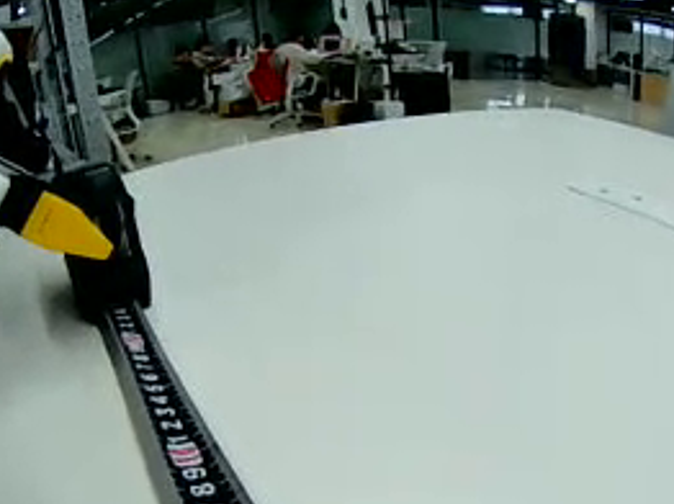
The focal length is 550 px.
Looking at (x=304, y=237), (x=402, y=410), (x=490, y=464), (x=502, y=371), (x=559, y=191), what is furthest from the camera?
(x=559, y=191)

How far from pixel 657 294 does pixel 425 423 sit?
0.648 feet

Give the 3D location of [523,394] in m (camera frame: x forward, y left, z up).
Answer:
(0.214, -0.079, -0.056)

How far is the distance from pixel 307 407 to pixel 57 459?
0.107 metres

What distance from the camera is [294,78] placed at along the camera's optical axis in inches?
190.99

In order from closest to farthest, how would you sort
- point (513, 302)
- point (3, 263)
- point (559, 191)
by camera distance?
point (513, 302) → point (3, 263) → point (559, 191)

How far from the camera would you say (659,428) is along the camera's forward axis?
188 mm

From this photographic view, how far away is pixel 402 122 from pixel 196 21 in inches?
231.21

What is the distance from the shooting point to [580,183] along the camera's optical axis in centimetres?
53.2

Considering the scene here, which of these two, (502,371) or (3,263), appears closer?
(502,371)

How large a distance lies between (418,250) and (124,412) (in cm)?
21.8

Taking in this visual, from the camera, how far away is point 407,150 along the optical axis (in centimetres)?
67.3

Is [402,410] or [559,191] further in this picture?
[559,191]

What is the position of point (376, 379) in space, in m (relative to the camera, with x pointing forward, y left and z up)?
(0.228, -0.017, -0.054)

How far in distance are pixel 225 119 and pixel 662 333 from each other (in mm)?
5394

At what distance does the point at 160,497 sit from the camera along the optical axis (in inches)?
6.63

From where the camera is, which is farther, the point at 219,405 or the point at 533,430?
the point at 219,405

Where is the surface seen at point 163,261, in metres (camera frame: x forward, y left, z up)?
(0.378, 0.123, -0.003)

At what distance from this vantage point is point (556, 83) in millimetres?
5984

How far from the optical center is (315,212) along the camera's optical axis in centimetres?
45.0

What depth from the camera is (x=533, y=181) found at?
529 millimetres

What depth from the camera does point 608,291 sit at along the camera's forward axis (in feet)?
0.986

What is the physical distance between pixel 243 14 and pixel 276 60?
1.446m
